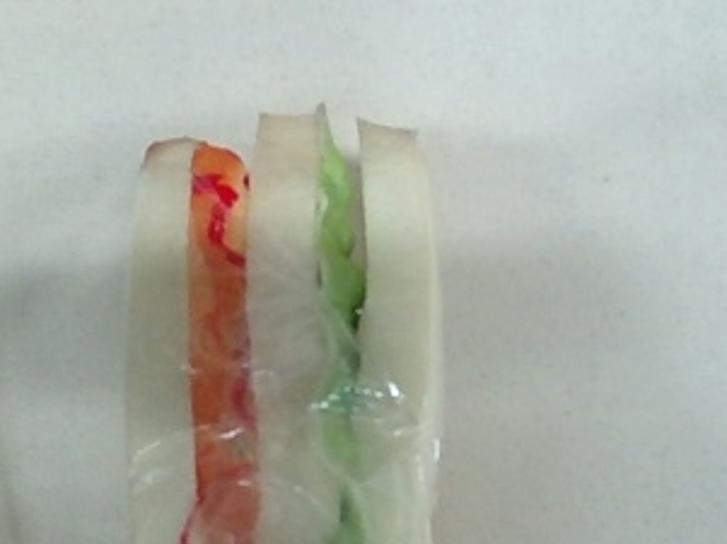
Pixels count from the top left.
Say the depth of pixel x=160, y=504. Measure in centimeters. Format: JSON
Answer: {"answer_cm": 11}
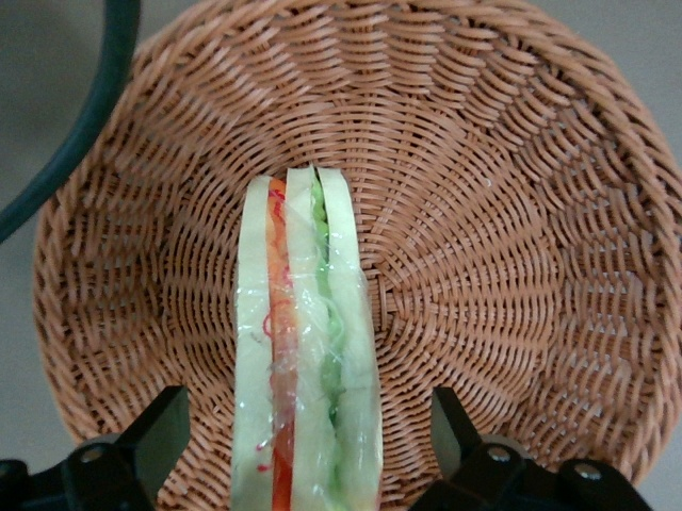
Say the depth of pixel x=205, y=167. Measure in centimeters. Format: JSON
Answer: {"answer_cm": 22}
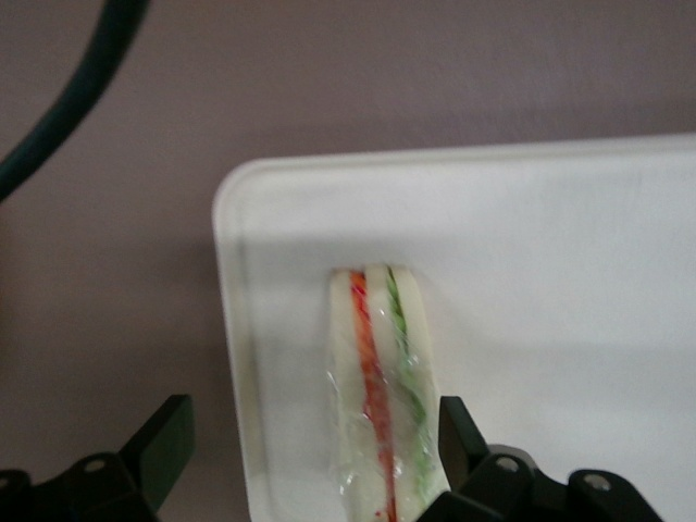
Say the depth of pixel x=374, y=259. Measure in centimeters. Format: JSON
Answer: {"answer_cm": 25}
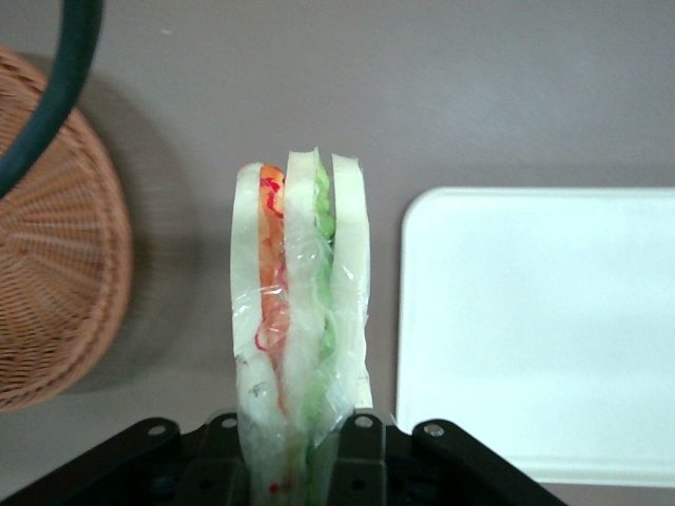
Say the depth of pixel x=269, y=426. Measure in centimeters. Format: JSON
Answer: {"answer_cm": 11}
